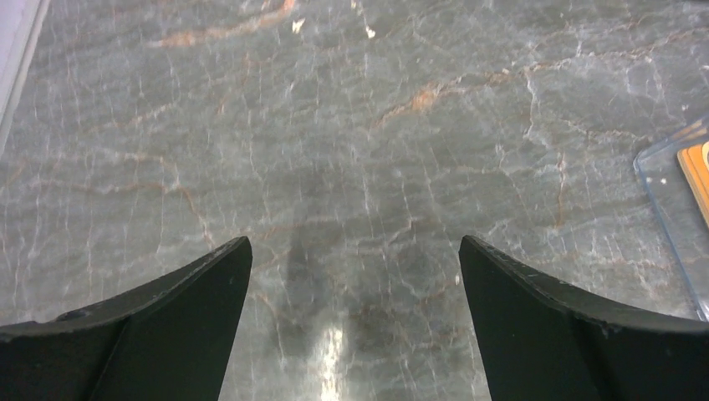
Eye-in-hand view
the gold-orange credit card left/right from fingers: Right: 17 cm
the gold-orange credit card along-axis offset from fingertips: 5 cm
